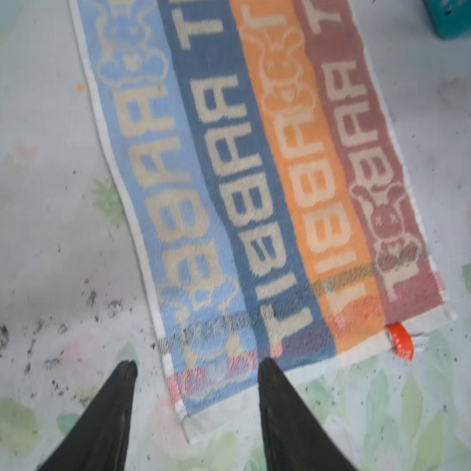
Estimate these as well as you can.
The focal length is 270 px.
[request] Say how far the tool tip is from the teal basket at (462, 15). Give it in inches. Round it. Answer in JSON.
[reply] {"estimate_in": 15}
